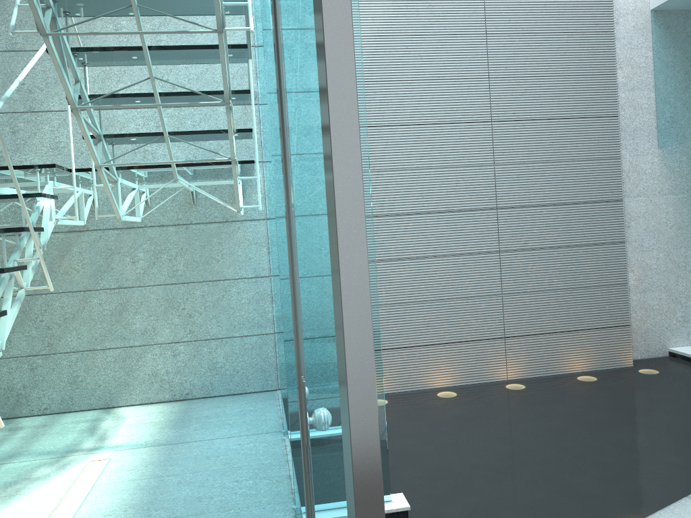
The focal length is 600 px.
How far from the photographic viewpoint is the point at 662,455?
2.84 meters

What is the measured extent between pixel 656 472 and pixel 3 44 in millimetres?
4492

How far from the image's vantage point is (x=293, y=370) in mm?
1732

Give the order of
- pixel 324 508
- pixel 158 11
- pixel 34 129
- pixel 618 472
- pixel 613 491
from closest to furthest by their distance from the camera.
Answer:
pixel 324 508
pixel 158 11
pixel 613 491
pixel 618 472
pixel 34 129

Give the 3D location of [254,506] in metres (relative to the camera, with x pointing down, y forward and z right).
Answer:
(1.11, 2.46, -0.37)

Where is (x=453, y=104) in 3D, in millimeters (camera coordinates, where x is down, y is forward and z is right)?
(-943, 4227, 765)

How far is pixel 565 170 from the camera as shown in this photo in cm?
435

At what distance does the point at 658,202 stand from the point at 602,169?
67 cm

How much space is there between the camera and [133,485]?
2.75 m

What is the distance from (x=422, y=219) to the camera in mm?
4202

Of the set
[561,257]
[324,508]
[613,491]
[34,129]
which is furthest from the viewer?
[561,257]

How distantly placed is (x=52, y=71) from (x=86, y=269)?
1.33 m

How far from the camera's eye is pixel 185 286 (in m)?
4.12

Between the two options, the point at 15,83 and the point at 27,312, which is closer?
the point at 15,83

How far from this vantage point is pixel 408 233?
165 inches

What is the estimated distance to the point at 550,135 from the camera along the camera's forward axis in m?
4.33

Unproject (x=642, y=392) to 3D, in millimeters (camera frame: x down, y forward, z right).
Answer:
(986, 3830, 1899)

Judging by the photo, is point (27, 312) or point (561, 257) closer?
point (27, 312)

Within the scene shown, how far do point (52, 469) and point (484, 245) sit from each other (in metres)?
2.98

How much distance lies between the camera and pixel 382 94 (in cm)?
415

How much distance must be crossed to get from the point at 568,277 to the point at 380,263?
1.41 metres

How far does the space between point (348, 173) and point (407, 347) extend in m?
3.77

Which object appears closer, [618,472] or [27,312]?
[618,472]
